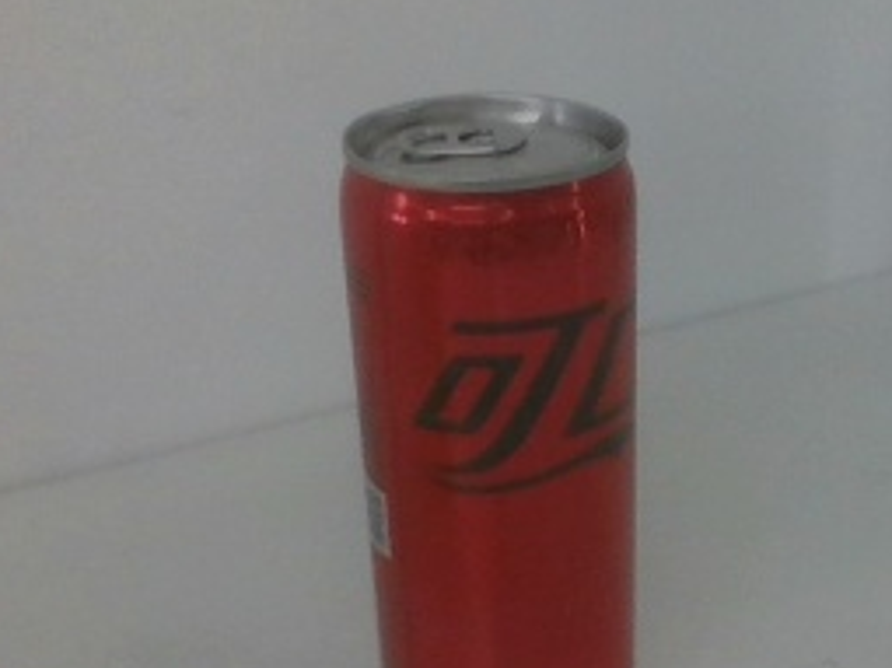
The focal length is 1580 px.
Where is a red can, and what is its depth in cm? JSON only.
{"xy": [487, 176], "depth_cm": 27.0}
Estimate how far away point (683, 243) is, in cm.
58.6
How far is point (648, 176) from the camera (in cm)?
56.7
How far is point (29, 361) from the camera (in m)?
0.493
